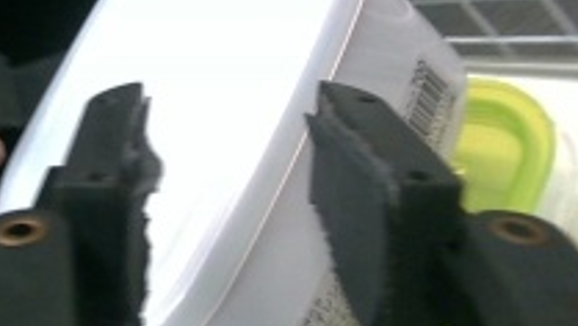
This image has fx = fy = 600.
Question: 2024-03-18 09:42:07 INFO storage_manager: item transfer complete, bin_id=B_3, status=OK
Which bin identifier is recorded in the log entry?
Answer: The recorded bin identifier is B_3.

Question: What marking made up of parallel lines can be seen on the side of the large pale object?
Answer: A barcode is printed on its side.

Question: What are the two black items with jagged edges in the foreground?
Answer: The fingers of a gripper.

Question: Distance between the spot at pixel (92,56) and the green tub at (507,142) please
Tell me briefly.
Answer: Just about 13.4 centimetres.

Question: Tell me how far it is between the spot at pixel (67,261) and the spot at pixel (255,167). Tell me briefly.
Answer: Roughly 5.3 centimetres in a straight line.

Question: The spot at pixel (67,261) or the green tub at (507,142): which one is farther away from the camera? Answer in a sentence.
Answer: It would be the green tub at (507,142).

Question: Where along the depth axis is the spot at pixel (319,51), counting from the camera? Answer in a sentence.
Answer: I'd say 12.8 centimetres.

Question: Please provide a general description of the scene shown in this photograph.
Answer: The photograph is a slightly blurry close view past two dark gripper fingers towards a large, pale object with rounded edges. A yellow-green object with a rounded rim is visible on the right, on a light surface. A grey grid-like structure appears in the upper right corner.

